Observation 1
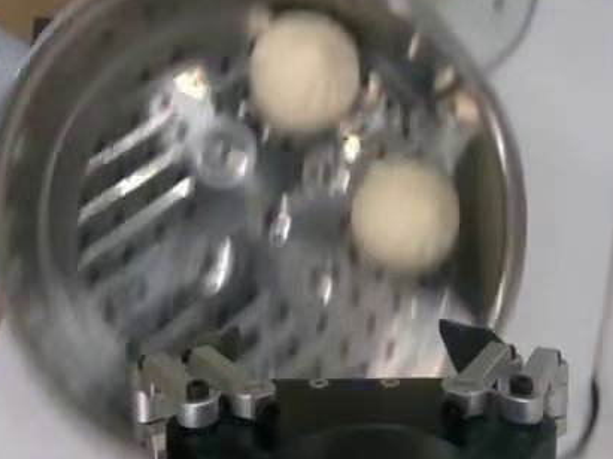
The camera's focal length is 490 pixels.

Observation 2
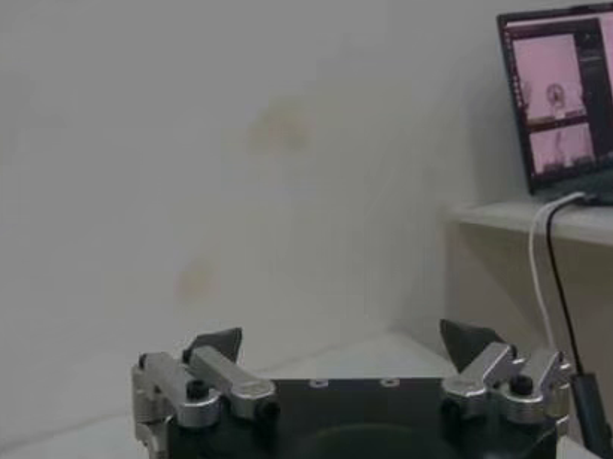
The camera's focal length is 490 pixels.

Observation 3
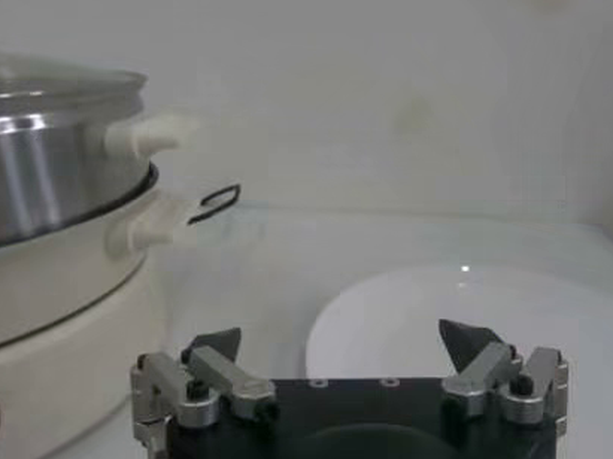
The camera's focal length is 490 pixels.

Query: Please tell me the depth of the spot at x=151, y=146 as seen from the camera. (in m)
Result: Roughly 0.304 m from the viewpoint.
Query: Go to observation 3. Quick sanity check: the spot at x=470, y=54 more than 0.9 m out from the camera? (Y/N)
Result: N.
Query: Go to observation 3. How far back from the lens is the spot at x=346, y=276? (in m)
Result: Estimated at 0.548 m.
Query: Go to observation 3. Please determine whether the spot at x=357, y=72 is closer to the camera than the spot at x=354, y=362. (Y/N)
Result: N.
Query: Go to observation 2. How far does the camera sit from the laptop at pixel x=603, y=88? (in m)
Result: Looks like 0.735 m.
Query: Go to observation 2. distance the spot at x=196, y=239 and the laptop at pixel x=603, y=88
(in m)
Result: About 0.650 m, straight-line.
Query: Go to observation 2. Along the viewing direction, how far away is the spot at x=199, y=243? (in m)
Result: Roughly 0.642 m.
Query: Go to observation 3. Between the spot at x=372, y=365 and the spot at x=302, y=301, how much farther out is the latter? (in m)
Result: My estimate is 0.116 m.
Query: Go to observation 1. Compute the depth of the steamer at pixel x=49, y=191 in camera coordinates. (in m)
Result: It's about 0.308 m away.
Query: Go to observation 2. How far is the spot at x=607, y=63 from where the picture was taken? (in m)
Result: Approximately 0.739 m.
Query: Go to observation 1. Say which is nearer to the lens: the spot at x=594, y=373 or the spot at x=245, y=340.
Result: That's the spot at x=245, y=340.
